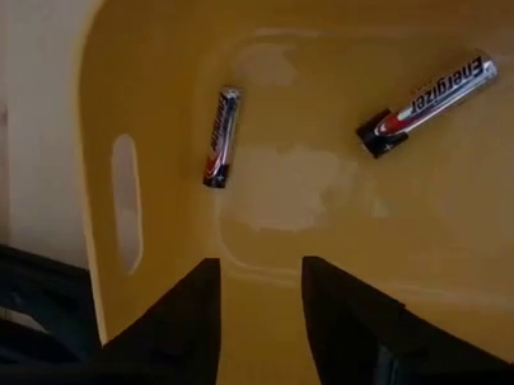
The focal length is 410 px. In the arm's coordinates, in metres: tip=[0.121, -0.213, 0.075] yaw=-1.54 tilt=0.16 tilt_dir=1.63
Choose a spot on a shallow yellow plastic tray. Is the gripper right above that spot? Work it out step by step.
Shallow yellow plastic tray: pixel (471, 221)
Where the gripper would land: (269, 187)
Gap right in the image ≈ 0.084 m
Gap up in the image ≈ -0.010 m
Image right, in the arm's axes = (cos(yaw), sin(yaw)) = (cos(-1.54), sin(-1.54)) = (0.031, -1.000)
Image up, in the arm's axes = (-sin(yaw), cos(yaw)) = (1.000, 0.031)
Move = gap right · image right + gap up · image up = 0.084 · (0.031, -1.000) + (-0.010) · (1.000, 0.031) = (-0.007, -0.084) m
Target = tip + move = (0.121, -0.213) + (-0.007, -0.084) = (0.114, -0.297) m
Distance to move = √((-0.007)² + (-0.084)²) = 0.084 m
Lined up (within 0.02 m)? 0.084 ≥ 0.02, so no
